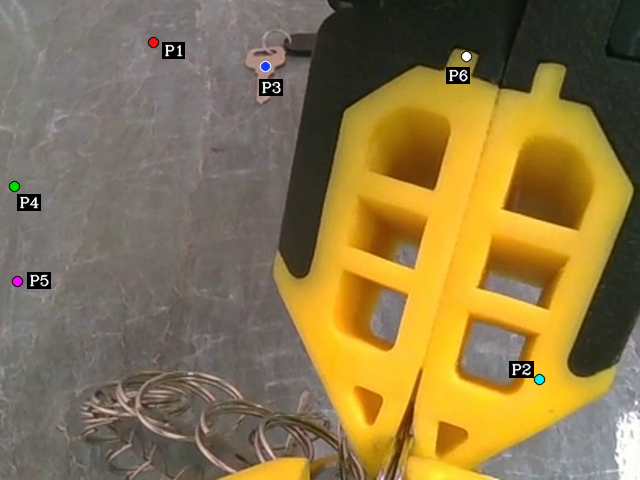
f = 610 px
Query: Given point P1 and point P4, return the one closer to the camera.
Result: point P4
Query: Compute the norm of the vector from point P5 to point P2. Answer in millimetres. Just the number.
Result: 276
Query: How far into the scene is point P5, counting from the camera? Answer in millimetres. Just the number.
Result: 296
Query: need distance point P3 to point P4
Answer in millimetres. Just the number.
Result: 161
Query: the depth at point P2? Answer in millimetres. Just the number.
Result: 82
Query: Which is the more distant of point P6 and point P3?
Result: point P3
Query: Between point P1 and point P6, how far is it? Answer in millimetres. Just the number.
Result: 371
